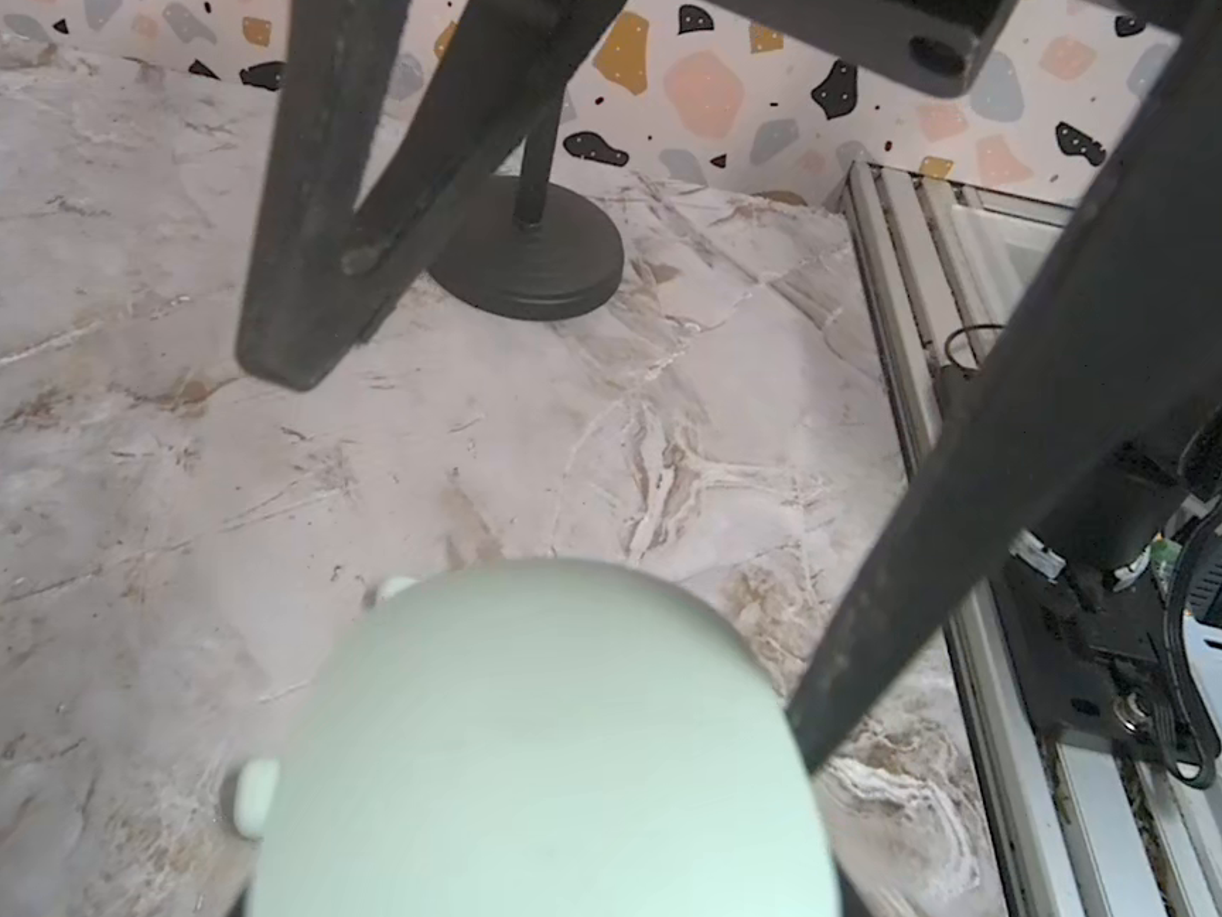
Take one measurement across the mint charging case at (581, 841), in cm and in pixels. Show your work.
Actual span ≈ 4.2 cm
Edges: (256, 841), (829, 841)
Span in pixels = 829 - 256 = 573 px
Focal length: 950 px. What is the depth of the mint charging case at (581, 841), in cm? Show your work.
Distance = focal length × actual span / span in pixels = 950 × 4.2 / 573 = 7.0 cm
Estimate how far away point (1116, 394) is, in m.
0.071
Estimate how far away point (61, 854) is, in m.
0.275
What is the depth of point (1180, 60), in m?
0.067
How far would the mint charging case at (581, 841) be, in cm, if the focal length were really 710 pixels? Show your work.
Distance = focal length × actual span / span in pixels = 710 × 4.2 / 573 = 5.2 cm
